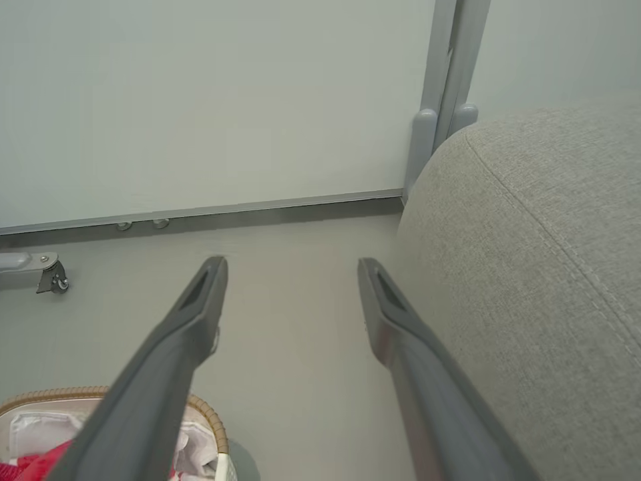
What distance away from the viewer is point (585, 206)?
0.220 metres

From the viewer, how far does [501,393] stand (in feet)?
0.717

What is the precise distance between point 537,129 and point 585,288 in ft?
0.510

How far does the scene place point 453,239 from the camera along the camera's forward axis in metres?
0.288

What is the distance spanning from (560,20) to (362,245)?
18.37 inches

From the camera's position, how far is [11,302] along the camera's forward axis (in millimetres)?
597

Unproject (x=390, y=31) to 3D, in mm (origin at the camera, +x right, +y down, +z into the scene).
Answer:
(103, -312, 497)

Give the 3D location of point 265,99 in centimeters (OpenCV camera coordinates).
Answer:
(-9.2, -23.7, 54.0)

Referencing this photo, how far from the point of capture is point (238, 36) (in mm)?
473

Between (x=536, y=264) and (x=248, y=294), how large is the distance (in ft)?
1.535

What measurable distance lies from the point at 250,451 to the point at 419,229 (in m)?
0.346

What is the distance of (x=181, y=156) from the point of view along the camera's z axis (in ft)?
1.934

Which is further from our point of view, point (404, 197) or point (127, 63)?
point (404, 197)

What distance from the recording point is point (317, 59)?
1.670ft

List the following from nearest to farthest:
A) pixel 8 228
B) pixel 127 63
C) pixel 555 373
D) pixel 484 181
1. pixel 555 373
2. pixel 484 181
3. pixel 127 63
4. pixel 8 228

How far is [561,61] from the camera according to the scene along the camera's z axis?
1.820ft

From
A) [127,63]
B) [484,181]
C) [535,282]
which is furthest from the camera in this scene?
[127,63]

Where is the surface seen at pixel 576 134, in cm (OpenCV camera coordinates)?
(19.5, -8.1, 26.9)

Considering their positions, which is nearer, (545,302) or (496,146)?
(545,302)

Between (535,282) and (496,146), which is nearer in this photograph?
(535,282)

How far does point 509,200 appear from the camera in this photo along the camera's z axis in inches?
9.98

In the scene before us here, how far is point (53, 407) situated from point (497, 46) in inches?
30.63

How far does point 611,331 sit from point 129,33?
0.619 meters
